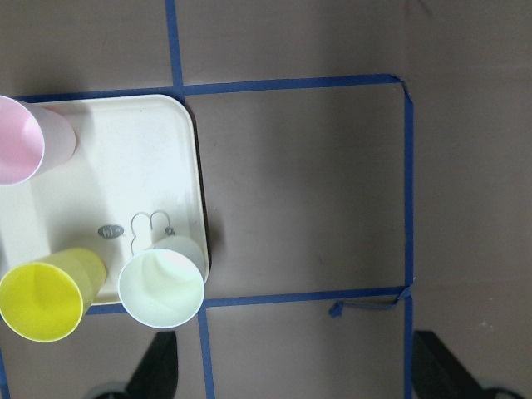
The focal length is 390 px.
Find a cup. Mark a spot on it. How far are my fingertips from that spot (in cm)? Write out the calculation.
Where the fingertips would meet: pixel (297, 339), depth: about 16.0 cm
Cup: pixel (46, 294), depth: about 39.0 cm
Forward = object depth - fingertip depth = 39.0 - 16.0 = 23.0 cm
Right of the fingertips: about -23.6 cm
Down from the fingertips: about 3.7 cm
Total distance = sqrt(forward^2 + right^2 + down^2) = sqrt(23.0^2 + (-23.6)^2 + 3.7^2) = 33.2 cm
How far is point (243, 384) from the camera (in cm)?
46.2
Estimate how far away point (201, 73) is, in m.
0.40
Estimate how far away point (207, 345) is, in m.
0.45
